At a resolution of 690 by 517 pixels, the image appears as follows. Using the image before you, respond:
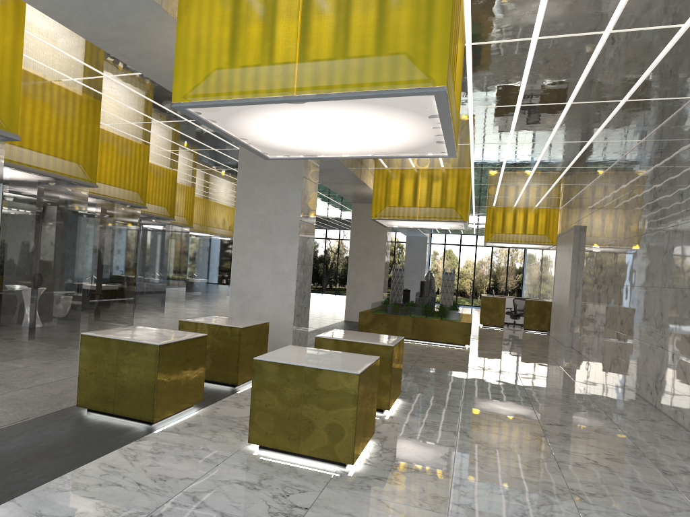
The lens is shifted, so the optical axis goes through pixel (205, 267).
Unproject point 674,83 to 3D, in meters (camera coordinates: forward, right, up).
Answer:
(9.86, 8.06, 3.16)

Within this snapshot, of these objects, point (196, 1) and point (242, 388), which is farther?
point (242, 388)

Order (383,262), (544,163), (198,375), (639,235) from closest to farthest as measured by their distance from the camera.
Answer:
(198,375) → (639,235) → (544,163) → (383,262)

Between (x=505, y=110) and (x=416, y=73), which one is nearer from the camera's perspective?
(x=416, y=73)

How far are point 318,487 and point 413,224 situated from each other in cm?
1687

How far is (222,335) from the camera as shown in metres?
10.5

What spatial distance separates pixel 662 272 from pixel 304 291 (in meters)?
7.22

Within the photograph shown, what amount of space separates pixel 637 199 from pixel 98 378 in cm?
1366

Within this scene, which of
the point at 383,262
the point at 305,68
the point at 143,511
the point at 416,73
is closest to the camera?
the point at 143,511

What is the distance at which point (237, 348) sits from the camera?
1037cm

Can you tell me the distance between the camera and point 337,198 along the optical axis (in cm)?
2938

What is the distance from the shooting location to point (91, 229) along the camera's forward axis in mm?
22550

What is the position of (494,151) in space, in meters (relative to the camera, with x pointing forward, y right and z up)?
(16.09, 8.10, 3.23)

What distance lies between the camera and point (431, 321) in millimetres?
19497

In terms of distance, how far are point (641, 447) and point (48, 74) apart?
1216 cm

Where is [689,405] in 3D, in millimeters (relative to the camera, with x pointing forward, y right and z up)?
(9706, 8167, -2337)

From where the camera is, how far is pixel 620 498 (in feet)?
20.8

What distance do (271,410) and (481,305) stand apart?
24722 mm

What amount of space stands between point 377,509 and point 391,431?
118 inches

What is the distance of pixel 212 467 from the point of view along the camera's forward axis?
6.43 metres

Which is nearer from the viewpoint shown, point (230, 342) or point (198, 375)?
point (198, 375)

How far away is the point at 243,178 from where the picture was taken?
13673 mm

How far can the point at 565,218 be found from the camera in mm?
25550
